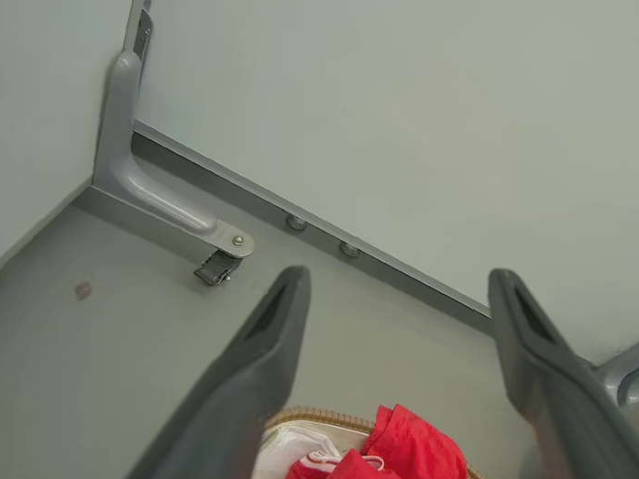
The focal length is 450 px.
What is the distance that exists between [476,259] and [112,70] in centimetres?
55.2

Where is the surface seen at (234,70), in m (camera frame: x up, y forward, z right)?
(0.214, 0.596, -0.105)

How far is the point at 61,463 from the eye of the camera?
0.451m

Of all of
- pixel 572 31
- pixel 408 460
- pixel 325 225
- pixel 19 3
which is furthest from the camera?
pixel 325 225

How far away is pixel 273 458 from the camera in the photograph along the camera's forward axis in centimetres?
42.1

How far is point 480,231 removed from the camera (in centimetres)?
66.9

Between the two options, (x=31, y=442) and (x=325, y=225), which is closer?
(x=31, y=442)

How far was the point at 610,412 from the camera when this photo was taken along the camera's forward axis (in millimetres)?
62

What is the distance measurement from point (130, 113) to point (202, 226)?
0.156 meters

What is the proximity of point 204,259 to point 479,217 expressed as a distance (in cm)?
40.3

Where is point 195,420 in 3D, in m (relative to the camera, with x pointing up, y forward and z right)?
(-0.027, 0.070, -0.018)

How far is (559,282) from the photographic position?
69.9cm

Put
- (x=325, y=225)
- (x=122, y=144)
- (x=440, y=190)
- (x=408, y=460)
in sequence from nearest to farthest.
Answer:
(x=408, y=460)
(x=122, y=144)
(x=440, y=190)
(x=325, y=225)

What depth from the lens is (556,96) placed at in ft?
1.694

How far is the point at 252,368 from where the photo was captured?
0.261 feet

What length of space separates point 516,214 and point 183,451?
653 millimetres

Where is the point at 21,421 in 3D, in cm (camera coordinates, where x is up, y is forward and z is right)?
(-17.8, 46.3, -28.8)

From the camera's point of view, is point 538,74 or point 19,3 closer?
point 19,3

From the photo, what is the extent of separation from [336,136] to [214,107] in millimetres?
166

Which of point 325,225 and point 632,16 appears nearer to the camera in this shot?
point 632,16

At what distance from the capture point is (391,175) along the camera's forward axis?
2.100 feet

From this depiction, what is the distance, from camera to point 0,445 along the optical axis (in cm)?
44.3

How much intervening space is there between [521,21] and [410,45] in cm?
12.6
